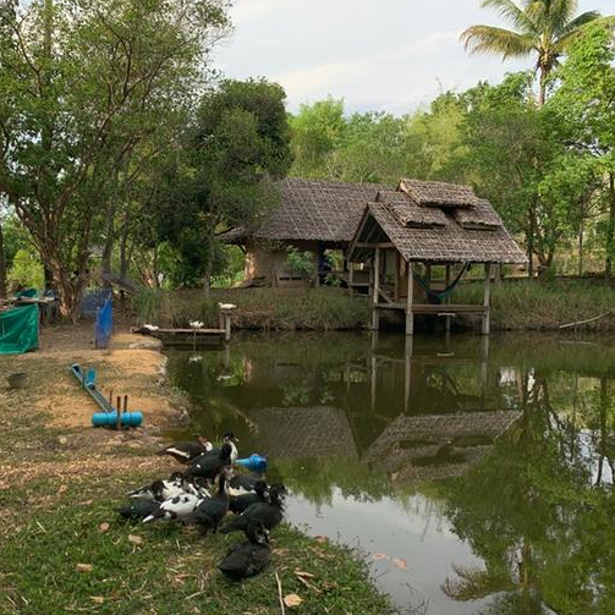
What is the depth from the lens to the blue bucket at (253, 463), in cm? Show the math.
Opposite edges: (235, 459), (267, 468)
True span across the view ≈ 34.6 cm
Apparent span = √((267 - 235)² + (468 - 459)²) = 33 px
Focal length ≈ 610 px
Distance = focal length × true span / apparent span = 610 × 34.6 / 33 = 639.6 cm
